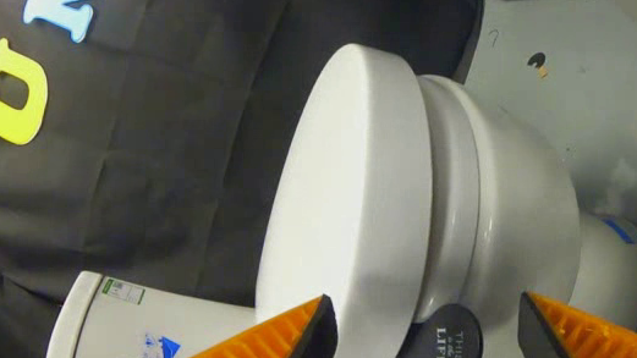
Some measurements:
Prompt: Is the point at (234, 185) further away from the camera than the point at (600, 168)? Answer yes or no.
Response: Yes

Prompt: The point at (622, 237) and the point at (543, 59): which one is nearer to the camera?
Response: The point at (622, 237)

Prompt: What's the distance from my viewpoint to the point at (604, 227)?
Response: Approx. 311 millimeters

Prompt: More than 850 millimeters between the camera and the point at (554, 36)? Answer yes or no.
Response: No

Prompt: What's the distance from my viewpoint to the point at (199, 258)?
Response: Approx. 1080 millimeters

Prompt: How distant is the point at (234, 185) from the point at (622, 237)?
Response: Approx. 891 millimeters

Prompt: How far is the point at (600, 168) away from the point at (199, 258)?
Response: Approx. 995 millimeters

